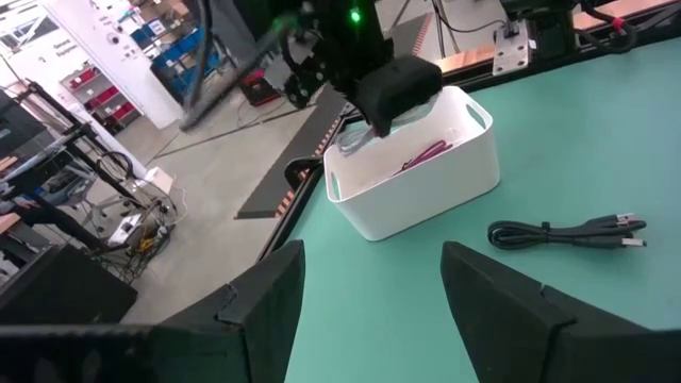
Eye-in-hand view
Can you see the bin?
Yes.
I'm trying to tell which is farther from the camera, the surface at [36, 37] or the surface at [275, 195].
The surface at [36, 37].
